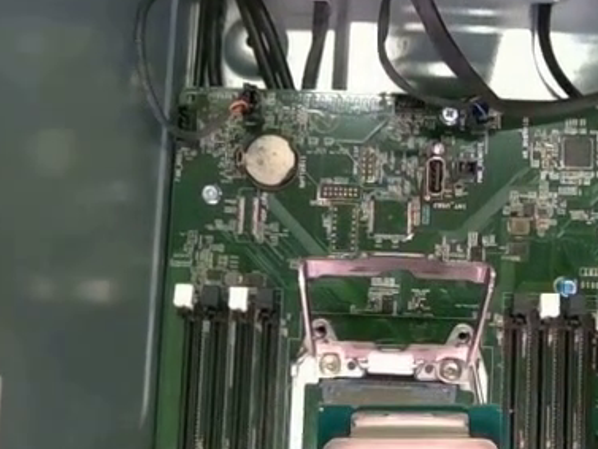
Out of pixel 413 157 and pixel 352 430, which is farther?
pixel 413 157

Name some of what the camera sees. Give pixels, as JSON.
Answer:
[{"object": "cpu cover", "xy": [397, 270]}]

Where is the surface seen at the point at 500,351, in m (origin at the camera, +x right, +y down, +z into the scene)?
(0.078, 0.049, 0.237)

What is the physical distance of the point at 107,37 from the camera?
196mm

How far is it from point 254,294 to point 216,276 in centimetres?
2.1

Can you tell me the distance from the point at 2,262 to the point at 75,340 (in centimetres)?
4.9

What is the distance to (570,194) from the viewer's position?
23.9 cm

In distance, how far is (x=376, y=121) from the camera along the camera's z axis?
252 mm

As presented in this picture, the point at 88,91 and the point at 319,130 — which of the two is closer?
the point at 88,91

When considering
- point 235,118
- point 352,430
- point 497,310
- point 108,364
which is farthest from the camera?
point 235,118

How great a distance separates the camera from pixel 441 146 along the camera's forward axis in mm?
238

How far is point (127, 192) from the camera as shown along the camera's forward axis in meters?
0.223

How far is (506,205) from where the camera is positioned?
0.243 m

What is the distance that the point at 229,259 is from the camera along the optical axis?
0.256 metres

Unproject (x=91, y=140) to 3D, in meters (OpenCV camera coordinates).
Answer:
(-0.060, -0.025, 0.191)

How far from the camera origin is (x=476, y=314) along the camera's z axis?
0.240 m

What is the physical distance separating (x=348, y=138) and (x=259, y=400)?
0.109 meters

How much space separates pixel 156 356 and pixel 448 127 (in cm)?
14.7
